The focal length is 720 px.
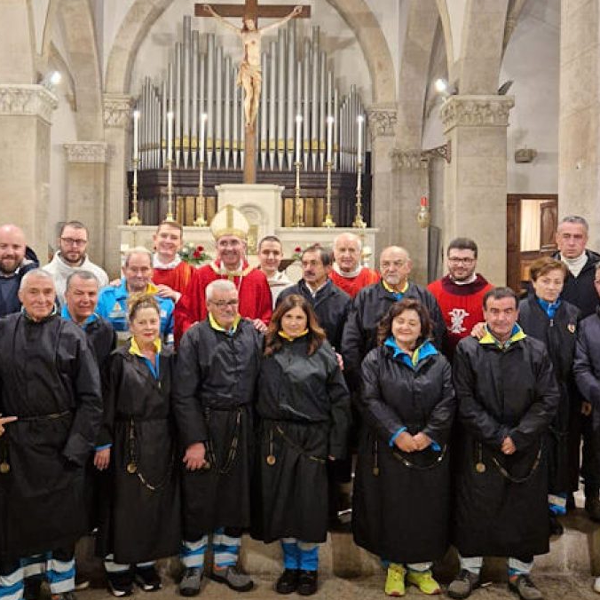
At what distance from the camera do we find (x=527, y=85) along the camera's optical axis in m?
13.6

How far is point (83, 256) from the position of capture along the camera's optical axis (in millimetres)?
4068

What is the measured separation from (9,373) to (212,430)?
0.98 metres

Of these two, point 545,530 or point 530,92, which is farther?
point 530,92

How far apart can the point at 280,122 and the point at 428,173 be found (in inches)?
117

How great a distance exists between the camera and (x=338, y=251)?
4.48 m

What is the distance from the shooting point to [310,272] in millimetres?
4120

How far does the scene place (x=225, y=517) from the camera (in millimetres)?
3475

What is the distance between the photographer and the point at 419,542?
3.44m

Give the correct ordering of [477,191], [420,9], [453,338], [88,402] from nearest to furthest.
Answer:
[88,402], [453,338], [477,191], [420,9]

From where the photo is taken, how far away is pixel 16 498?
10.1ft

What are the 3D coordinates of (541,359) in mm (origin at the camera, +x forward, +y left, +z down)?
(3502, -1160, 288)

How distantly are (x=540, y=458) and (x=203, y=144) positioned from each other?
10817 millimetres

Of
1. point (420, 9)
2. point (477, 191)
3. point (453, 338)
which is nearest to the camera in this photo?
point (453, 338)

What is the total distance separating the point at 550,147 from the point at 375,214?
3.46 m

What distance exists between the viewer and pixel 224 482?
11.4 ft

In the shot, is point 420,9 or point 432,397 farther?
point 420,9

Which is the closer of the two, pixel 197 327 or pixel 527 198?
pixel 197 327

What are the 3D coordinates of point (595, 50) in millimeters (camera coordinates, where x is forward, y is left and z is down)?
(4839, -1937, -1641)

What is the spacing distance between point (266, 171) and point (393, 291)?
9798mm

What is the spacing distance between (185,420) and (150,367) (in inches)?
11.9

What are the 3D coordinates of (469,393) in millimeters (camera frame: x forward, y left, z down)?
(3477, -813, 449)

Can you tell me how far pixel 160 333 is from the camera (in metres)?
3.71
